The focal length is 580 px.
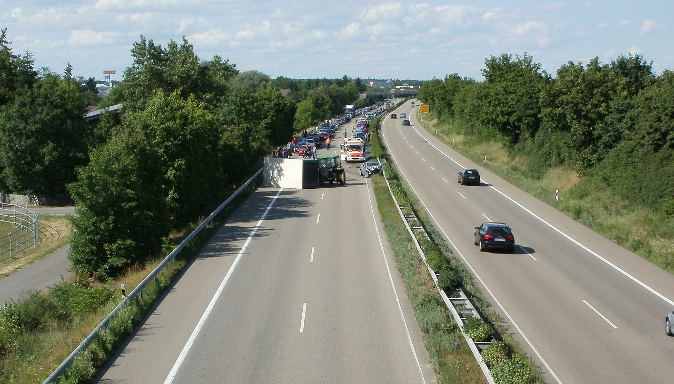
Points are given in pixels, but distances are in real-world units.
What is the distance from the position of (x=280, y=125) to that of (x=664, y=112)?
47.1m

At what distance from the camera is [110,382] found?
1212 cm

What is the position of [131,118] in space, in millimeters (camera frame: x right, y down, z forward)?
(-10746, -3876, 30641)

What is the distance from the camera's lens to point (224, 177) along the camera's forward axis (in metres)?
40.8

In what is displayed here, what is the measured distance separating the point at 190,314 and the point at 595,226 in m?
23.8

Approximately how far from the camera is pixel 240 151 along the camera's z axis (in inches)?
1732

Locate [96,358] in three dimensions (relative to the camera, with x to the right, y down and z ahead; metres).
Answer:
(-5.40, 3.74, 13.13)

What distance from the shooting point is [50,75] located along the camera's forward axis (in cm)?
6925

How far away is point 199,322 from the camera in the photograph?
1584cm

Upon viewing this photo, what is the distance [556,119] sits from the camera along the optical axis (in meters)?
45.9

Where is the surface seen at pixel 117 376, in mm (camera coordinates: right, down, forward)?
(-4653, 3915, 12406)

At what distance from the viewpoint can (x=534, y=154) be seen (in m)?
50.8

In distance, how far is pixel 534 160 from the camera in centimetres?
4966

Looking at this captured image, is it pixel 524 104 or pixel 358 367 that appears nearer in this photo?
pixel 358 367

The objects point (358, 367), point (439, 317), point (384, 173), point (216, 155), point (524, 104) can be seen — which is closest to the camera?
point (358, 367)

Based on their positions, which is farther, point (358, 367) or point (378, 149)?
point (378, 149)

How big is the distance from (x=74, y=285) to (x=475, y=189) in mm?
31150

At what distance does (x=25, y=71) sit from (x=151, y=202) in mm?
41741

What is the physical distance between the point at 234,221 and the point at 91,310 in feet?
47.9

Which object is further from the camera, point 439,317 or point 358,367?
point 439,317

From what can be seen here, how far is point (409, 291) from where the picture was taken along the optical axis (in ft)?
62.2

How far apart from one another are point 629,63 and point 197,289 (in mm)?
37808

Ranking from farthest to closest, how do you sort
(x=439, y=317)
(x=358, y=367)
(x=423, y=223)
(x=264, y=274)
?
(x=423, y=223) > (x=264, y=274) > (x=439, y=317) > (x=358, y=367)
